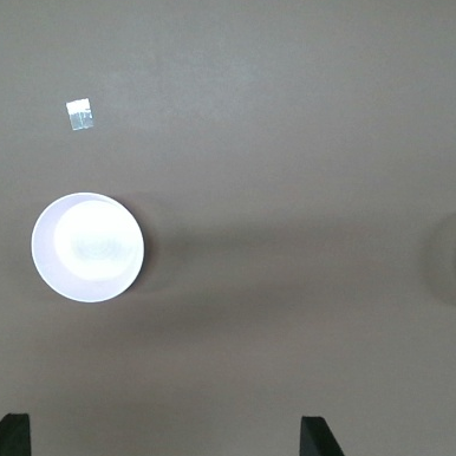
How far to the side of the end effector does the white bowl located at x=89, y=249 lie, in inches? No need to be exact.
Roughly 4 inches left.
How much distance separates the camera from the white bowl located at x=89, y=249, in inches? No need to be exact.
I'd estimate 21 inches.
